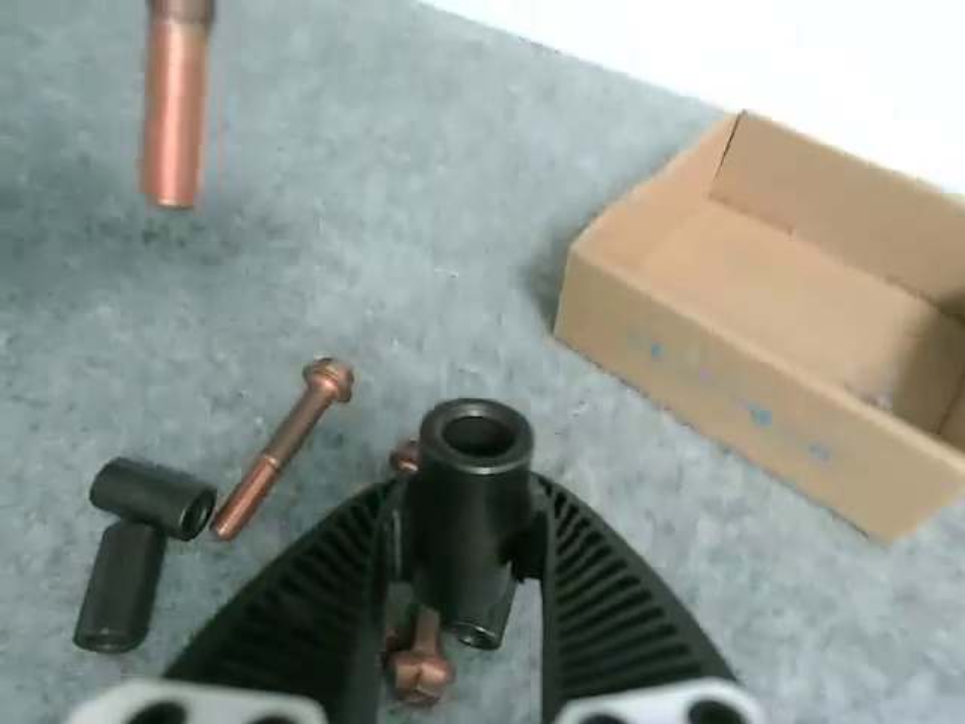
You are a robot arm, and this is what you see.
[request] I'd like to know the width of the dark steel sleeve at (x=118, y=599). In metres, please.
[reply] 0.019 m
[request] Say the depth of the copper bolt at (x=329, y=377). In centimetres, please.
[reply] 26.0 cm
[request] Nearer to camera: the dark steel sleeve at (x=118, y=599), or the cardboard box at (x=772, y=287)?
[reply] the dark steel sleeve
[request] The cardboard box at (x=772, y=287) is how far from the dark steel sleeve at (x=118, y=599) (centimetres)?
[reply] 29.8 cm
